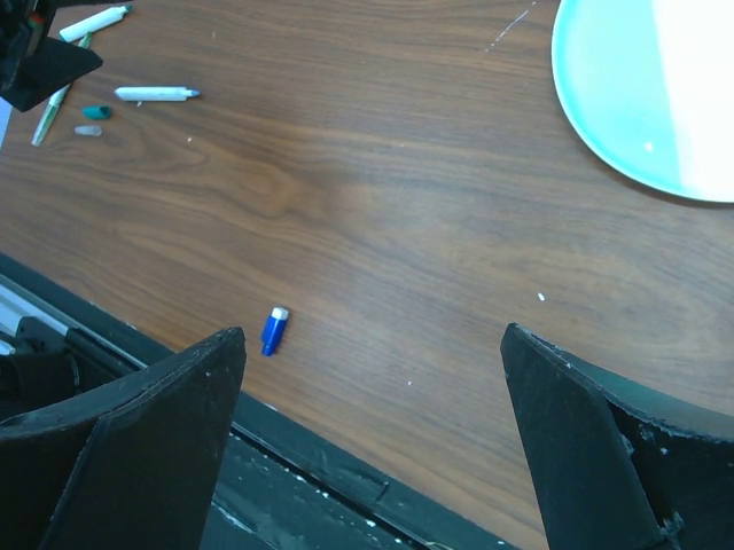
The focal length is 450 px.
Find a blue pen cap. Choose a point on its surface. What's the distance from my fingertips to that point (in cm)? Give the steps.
Where the fingertips would meet: pixel (371, 336), depth ≈ 14.9 cm
Blue pen cap: pixel (271, 337), depth ≈ 36.7 cm
Ahead = object depth − fingertip depth = 36.7 − 14.9 = 21.8 cm
Right of the fingertips ≈ -8.4 cm
Down from the fingertips ≈ 2.7 cm
Straight-line distance = √(ahead² + right² + down²) = √(21.8² + (-8.4)² + 2.7²) = 23.5 cm
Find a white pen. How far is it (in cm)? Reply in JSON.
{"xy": [80, 29], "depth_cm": 49.8}
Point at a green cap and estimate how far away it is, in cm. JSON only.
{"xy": [95, 111], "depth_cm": 47.7}
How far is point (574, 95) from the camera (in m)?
0.291
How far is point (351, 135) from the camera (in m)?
0.364
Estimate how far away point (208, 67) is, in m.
0.431
